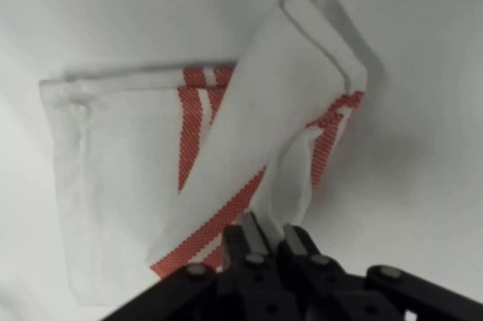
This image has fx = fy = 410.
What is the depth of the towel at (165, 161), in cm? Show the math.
True span ≈ 16.9 cm
Edges: (58, 200), (363, 91)
Span in the image = √((363 - 58)² + (200 - 91)²) = 324 px
Depth = focal length · true span / span in the image = 410 · 16.9 / 324 = 21.4 cm
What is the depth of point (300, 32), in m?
0.172
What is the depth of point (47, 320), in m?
0.276
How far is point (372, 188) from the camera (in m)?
0.198
